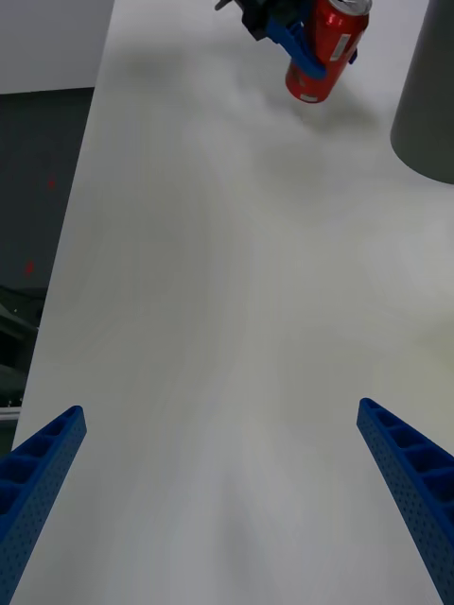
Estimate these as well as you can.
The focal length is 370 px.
further back: the surface at (x=346, y=56) or the surface at (x=384, y=141)	The surface at (x=384, y=141).
dist the surface at (x=384, y=141) to the can at (x=324, y=47)	152 millimetres.
the can at (x=324, y=47) distance from viewpoint	391 millimetres.
camera proximity the surface at (x=193, y=373) vs the surface at (x=17, y=458)	The surface at (x=17, y=458).
the surface at (x=41, y=340) depth (from camera)	341 millimetres.
depth of the surface at (x=245, y=304)	360 millimetres.
